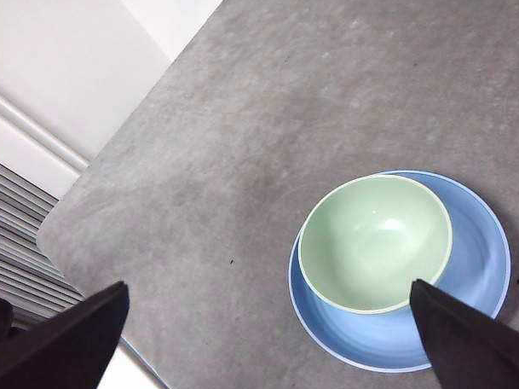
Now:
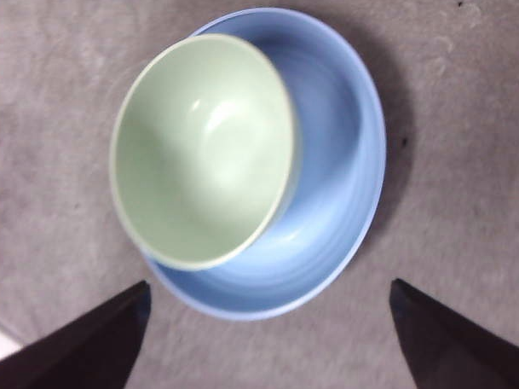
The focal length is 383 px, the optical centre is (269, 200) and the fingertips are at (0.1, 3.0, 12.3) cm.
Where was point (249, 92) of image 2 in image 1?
[411, 217]
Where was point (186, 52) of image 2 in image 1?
[377, 180]
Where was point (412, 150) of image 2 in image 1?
out of view
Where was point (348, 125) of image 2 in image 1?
[477, 260]
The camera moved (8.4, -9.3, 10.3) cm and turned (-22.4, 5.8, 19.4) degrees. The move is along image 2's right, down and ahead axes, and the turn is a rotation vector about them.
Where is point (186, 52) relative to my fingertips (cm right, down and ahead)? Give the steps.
Same point in image 1: (377, 180)
Lens distortion: small
With the camera's turn undone = (377, 180) rotated by (22.4, -5.8, -19.4) degrees = (306, -10)
Disparity in x = 306 − 186 = 120 px
Pixels from centre = 306 − 269 = 37 px
Depth = (focal length × move right − pixels from centre × move ahead) / disparity = (383 × 8.4 − 37 × 10.3) / 120 = (3217.2 − 381.1) / 120 = 2836.1 / 120 = 23.6 cm
Right of the camera = (x − centre x) × depth / focal length = (186 − 269) × 23.6 / 383 = -5.1 cm
Down from the camera = (y − centre y) × depth / focal length = (52 − 200) × 23.6 / 383 = -9.1 cm
From the fingertips = (right, down, depth) − fingertips = (-5.1, -9.1, 23.6) − (0.1, 3.0, 12.3) = (-5.2, -12.1, 11.3) cm
Between the fingers? no
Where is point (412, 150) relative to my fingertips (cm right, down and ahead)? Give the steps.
Same point in image 1: out of view, so can't triangulate
Depth by eye ≈ 22.6 cm
Right of the camera = (x − centre x) × depth / focal length = (412 − 269) × 22.6 / 383 = 8.4 cm
Down from the camera = (y − centre y) × depth / focal length = (150 − 200) × 22.6 / 383 = -3.0 cm
From the fingertips = (right, down, depth) − fingertips = (8.4, -3.0, 22.6) − (0.1, 3.0, 12.3) = (8.3, -6.0, 10.3) cm
Between the fingers? no
